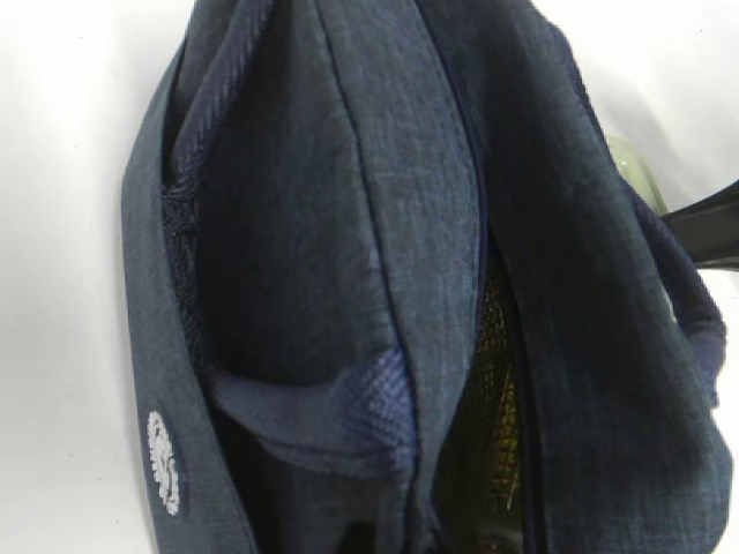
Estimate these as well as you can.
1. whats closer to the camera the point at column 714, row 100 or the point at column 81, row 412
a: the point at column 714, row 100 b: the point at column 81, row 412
b: the point at column 81, row 412
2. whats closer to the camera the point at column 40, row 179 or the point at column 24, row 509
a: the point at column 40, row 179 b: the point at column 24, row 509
b: the point at column 24, row 509
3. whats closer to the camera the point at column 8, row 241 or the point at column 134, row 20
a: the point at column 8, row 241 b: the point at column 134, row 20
a: the point at column 8, row 241
